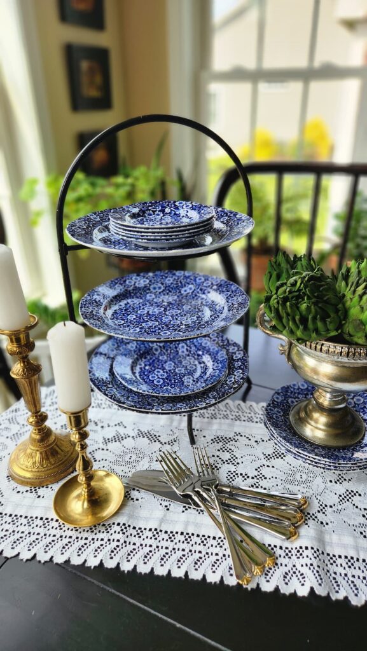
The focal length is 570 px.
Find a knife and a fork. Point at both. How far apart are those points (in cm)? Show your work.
Knife: pixel (240, 492), depth: about 72.0 cm
Fork: pixel (188, 489), depth: about 72.8 cm
Offset in the image plane: about 6.5 cm
Depth offset = 72.8 - 72.0 = 0.8 cm
Distance = sqrt(offset in the image plane^2 + depth offset^2) = sqrt(6.5^2 + 0.8^2) = 6.5 cm
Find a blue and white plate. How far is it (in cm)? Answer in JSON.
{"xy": [126, 248], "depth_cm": 73.5}
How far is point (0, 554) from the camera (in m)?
0.673
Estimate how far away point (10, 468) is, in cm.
77.5
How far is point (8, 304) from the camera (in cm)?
70.8
